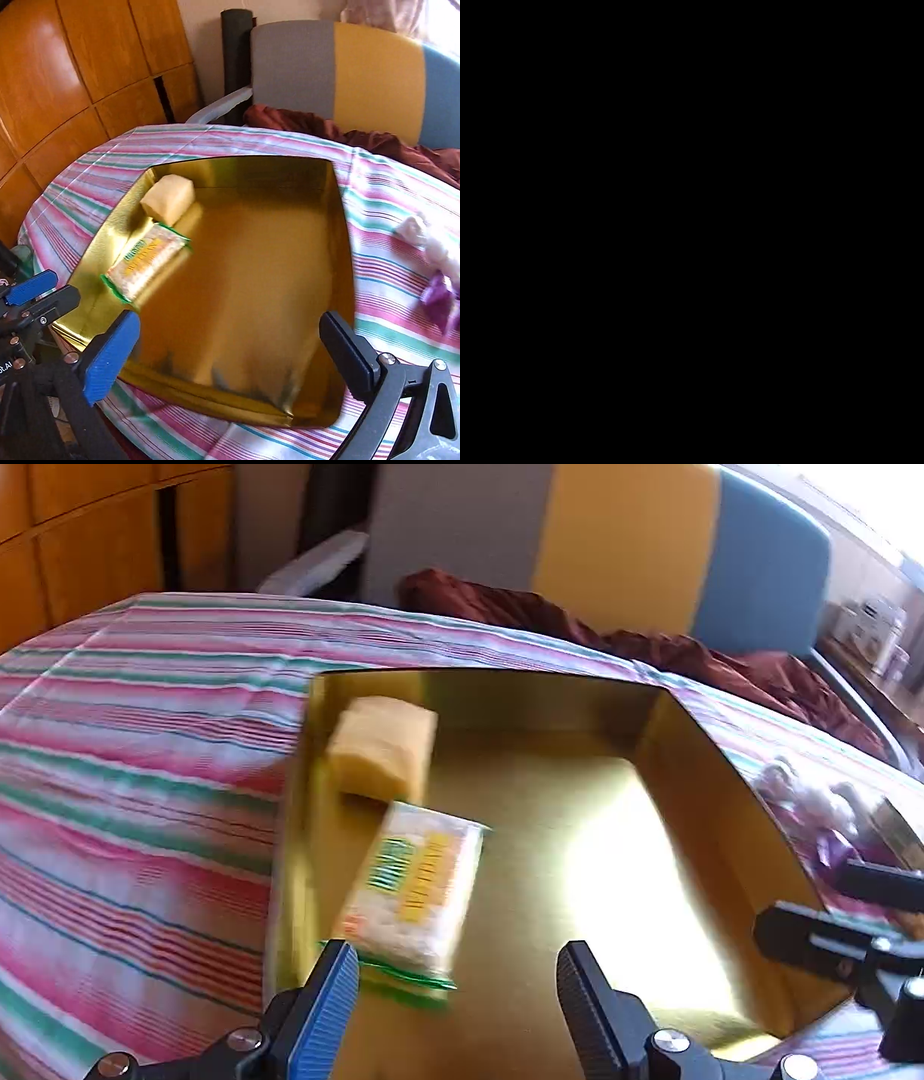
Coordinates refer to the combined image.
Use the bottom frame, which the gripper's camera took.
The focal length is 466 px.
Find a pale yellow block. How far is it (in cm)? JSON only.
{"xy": [384, 748], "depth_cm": 26.5}
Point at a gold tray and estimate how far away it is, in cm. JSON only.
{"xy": [716, 774], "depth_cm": 28.7}
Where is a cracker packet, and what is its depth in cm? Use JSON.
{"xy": [418, 895], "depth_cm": 21.0}
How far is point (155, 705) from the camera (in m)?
0.33
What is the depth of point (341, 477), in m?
0.82
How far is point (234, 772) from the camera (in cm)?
28.9
